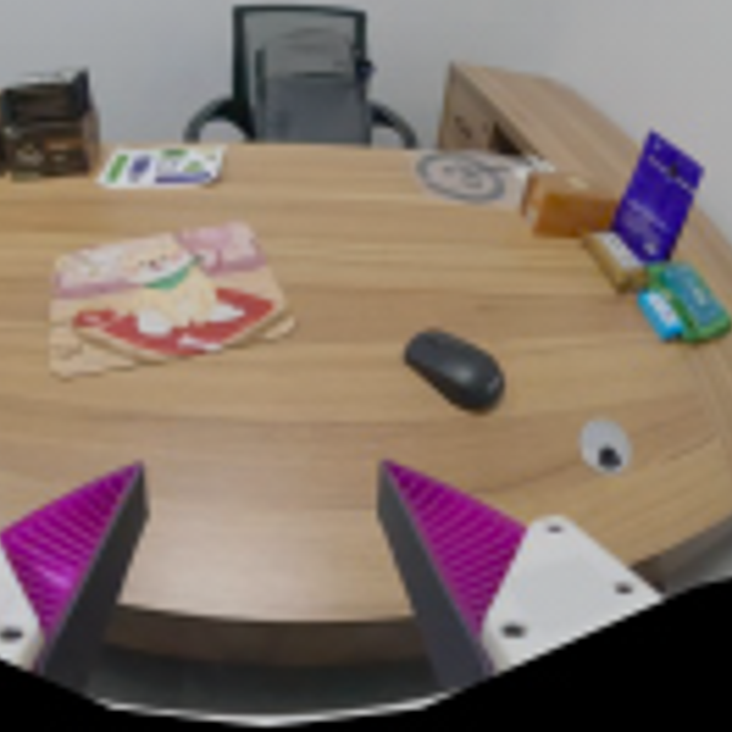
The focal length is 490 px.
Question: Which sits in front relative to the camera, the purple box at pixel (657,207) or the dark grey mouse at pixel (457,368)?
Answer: The dark grey mouse is closer.

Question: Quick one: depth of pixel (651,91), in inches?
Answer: The depth is 39.9 in.

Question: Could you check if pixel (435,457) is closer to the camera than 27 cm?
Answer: Nope.

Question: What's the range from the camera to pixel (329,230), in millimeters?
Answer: Close to 626 mm.

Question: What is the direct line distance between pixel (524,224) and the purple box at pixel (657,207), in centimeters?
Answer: About 23.6 cm apart.

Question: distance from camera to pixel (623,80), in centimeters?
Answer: About 111.6 cm.

